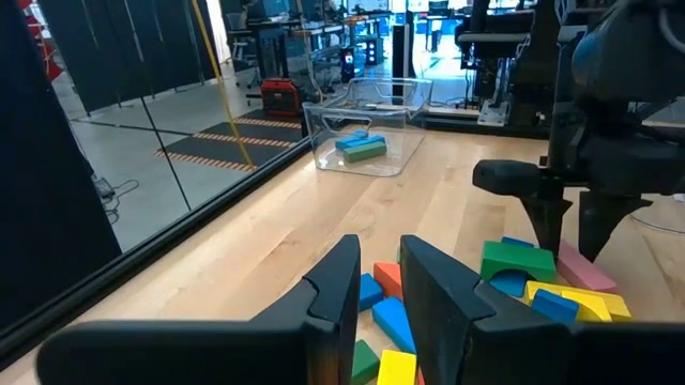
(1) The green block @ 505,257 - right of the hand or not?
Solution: Yes
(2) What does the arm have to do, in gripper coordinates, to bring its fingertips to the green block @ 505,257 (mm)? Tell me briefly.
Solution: Shift 134 mm right, 104 mm down and 180 mm forward.
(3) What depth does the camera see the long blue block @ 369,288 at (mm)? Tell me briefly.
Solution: It's roughly 309 mm from the lens.
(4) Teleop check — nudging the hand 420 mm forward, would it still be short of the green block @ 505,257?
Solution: No
